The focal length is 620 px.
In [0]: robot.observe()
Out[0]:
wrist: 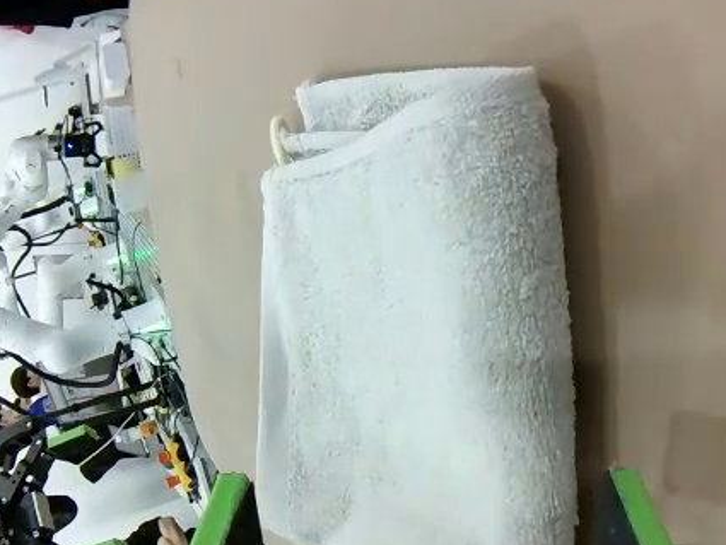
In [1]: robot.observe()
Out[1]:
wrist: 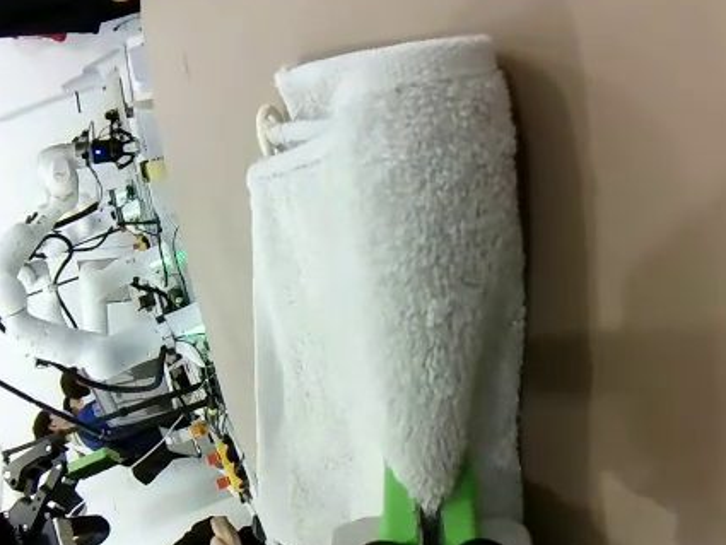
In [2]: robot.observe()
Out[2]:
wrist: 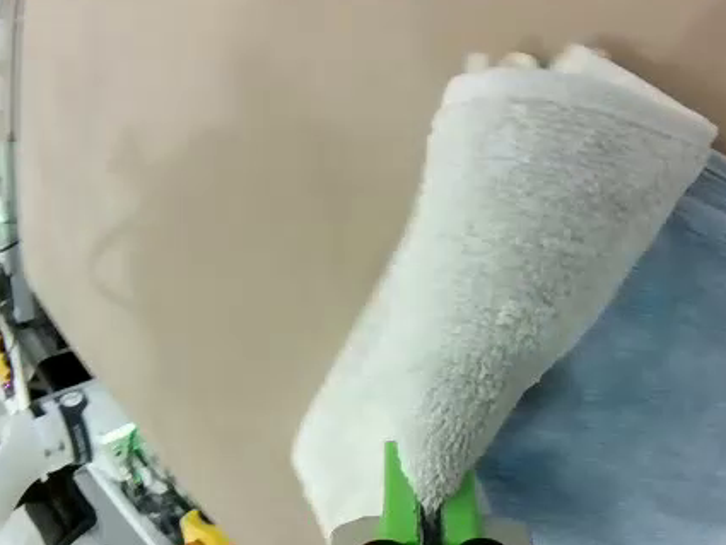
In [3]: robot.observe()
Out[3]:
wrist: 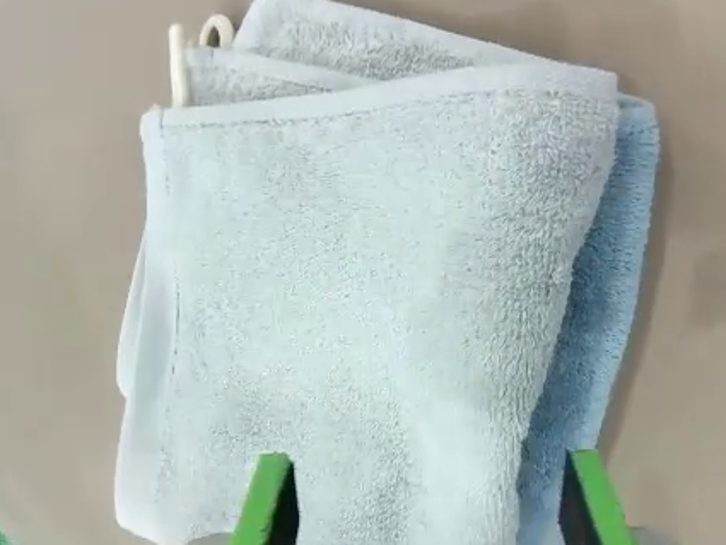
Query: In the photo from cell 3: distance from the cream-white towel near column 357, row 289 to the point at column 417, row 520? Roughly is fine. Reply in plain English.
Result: Looks like 85 millimeters.
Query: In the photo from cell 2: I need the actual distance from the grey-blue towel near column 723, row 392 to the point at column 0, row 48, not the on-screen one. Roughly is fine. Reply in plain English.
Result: roughly 1915 millimeters
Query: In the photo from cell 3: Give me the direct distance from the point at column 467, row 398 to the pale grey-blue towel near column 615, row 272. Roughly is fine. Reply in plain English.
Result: 60 millimeters or so.
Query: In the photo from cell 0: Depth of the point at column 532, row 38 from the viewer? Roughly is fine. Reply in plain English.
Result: Looks like 149 millimeters.
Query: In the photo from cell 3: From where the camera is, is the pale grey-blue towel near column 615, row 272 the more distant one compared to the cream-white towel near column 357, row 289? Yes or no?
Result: No
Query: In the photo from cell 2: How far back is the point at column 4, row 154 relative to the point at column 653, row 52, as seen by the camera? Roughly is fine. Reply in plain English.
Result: 1471 millimeters behind.
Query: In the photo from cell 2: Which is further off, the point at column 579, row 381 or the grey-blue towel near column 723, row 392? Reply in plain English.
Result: Farther: the point at column 579, row 381
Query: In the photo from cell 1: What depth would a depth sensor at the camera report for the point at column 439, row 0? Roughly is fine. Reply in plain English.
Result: Roughly 142 millimeters from the viewpoint.
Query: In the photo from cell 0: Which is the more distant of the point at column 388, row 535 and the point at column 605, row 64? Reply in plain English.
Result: The point at column 388, row 535 is further away.
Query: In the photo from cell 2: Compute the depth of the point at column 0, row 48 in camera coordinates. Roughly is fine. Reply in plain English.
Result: 1516 millimeters.
